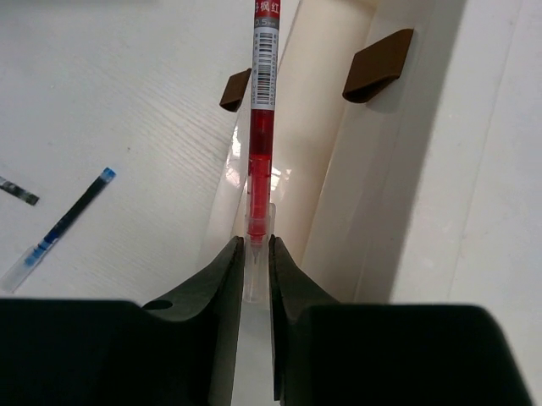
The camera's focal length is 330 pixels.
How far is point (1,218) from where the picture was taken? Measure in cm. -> About 29.8 cm.
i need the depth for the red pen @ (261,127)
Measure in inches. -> About 5.4 in.
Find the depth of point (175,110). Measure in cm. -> About 32.1 cm.
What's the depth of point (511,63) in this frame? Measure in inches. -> About 3.8 in.
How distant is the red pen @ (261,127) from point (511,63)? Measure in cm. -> About 8.6 cm.
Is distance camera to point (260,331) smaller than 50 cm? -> Yes.
